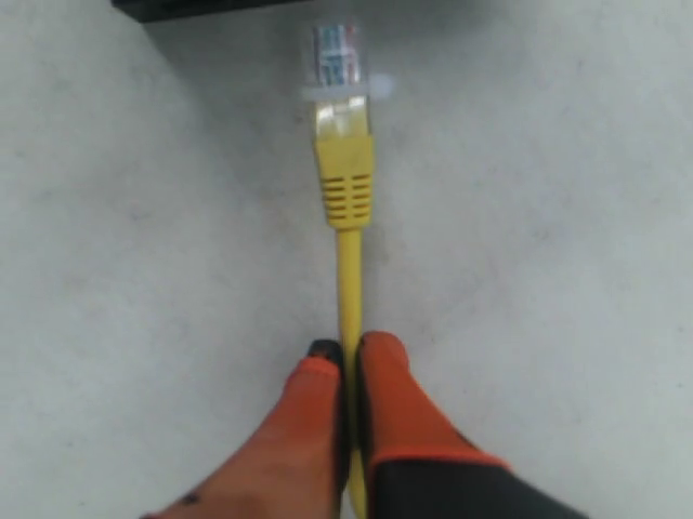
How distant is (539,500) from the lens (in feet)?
0.20

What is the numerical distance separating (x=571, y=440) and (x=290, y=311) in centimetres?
9.6

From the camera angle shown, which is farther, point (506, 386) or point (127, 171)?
point (506, 386)

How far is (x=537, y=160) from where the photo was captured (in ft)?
0.47

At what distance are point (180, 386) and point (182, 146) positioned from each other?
62 millimetres

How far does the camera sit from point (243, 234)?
13.4 centimetres

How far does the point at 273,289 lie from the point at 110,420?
0.176ft

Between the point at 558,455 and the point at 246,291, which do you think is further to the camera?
the point at 558,455

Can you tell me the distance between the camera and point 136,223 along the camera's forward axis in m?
0.13

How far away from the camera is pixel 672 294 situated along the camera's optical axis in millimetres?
158

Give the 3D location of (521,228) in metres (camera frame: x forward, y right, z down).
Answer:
(0.145, 0.048, -0.002)

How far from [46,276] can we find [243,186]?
0.05 metres

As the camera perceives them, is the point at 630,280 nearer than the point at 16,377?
No

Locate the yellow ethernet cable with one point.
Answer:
[349, 271]

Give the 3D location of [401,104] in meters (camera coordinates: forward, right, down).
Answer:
(0.132, 0.014, -0.033)

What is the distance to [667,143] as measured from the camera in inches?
5.79

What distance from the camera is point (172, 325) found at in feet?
0.45

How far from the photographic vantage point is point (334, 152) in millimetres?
104
